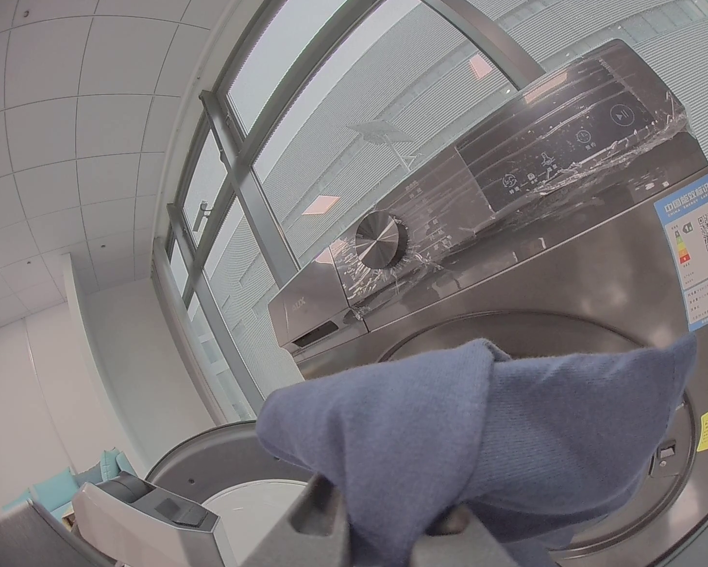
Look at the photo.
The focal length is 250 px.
At what distance from the camera does the surface at (523, 329) appear? Answer in m. Round it. Digits only. -> 0.2
I'd like to know how much farther the surface at (174, 246) is than the surface at (457, 258) from where the camera is. Answer in m. Round it. Digits only. -> 2.7
Of the surface at (145, 292) and the surface at (539, 153), which sits deeper in the scene? -> surface at (145, 292)
Is the surface at (166, 384) nearer the camera than the surface at (280, 377), or is it the reverse? -> surface at (280, 377)
dist the surface at (174, 246) to the surface at (539, 153)? Answer in m. Round it. Digits only. -> 3.8
